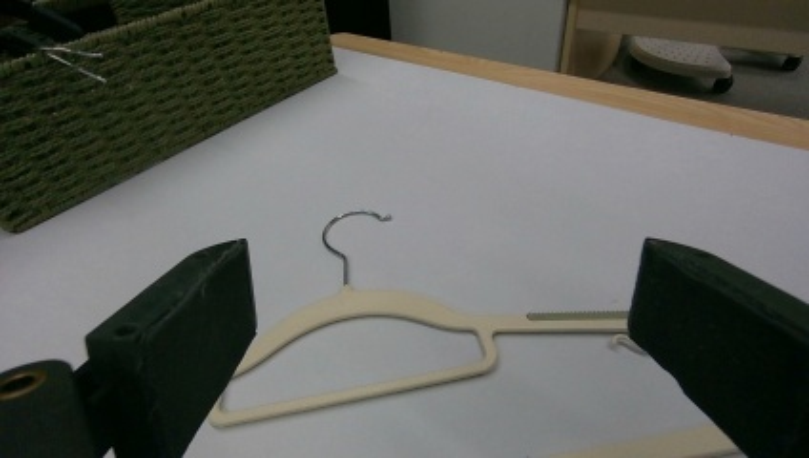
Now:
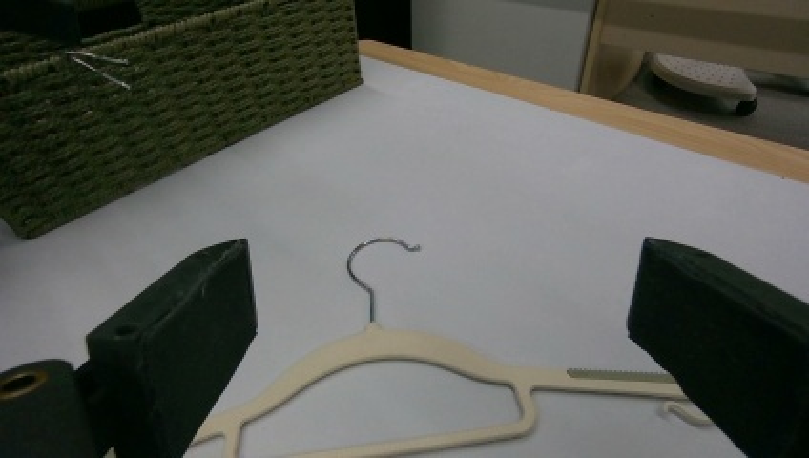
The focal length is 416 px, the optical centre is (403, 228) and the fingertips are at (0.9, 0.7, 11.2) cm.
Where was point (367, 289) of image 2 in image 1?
[341, 256]
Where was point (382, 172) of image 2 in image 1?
[356, 152]
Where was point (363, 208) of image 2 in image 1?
[338, 186]
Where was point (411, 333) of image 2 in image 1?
[382, 292]
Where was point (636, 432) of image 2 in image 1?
[588, 363]
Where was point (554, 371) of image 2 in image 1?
[514, 316]
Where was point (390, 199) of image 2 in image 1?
[363, 176]
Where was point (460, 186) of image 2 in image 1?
[431, 160]
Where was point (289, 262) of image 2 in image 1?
[269, 238]
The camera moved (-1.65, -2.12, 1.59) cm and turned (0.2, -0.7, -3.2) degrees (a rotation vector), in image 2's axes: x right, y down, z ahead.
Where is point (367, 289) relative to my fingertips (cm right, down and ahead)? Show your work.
Same point in image 1: (341, 256)
Lens distortion: small
With the camera's turn undone = (341, 256) rotated by (-0.2, 0.7, 3.2) degrees = (345, 254)
Disparity in y = 254 - 289 = -35 px
Pixels from centre = 254 - 228 = 26 px
Depth = (focal length * move down - pixels from centre * move ahead) / disparity = (416 * (-2.12) - 26 * 1.59) / (-35) = (-881.92 - 41.34) / (-35) = -923.26 / (-35) = 26.4 cm
Right of the camera = (x - centre x) * depth / focal length = (367 - 403) * 26.4 / 416 = -2.3 cm
Down from the camera = (y - centre y) * depth / focal length = (289 - 228) * 26.4 / 416 = 3.9 cm
Offset = (right, down, depth) - fingertips = (-2.3, 3.9, 26.4) - (0.9, 0.7, 11.2) = (-3.2, 3.2, 15.2) cm
If I closed now, would that point be between the fingertips? no
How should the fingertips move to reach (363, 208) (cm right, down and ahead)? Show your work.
Same point in image 1: (338, 186)
Lens distortion: small
With the camera's turn undone = (338, 186) rotated by (-0.2, 0.7, 3.2) degrees = (346, 184)
Disparity in y = 184 - 208 = -24 px
Pixels from centre = 184 - 228 = -44 px
Depth = (focal length * move down - pixels from centre * move ahead) / disparity = (416 * (-2.12) - (-44) * 1.59) / (-24) = (-881.92 - (-69.96)) / (-24) = -811.96 / (-24) = 33.8 cm
Right of the camera = (x - centre x) * depth / focal length = (363 - 403) * 33.8 / 416 = -3.2 cm
Down from the camera = (y - centre y) * depth / focal length = (208 - 228) * 33.8 / 416 = -1.6 cm
Offset = (right, down, depth) - fingertips = (-3.2, -1.6, 33.8) - (0.9, 0.7, 11.2) = (-4.1, -2.3, 22.6) cm
If I closed now, would that point be between the fingertips? no
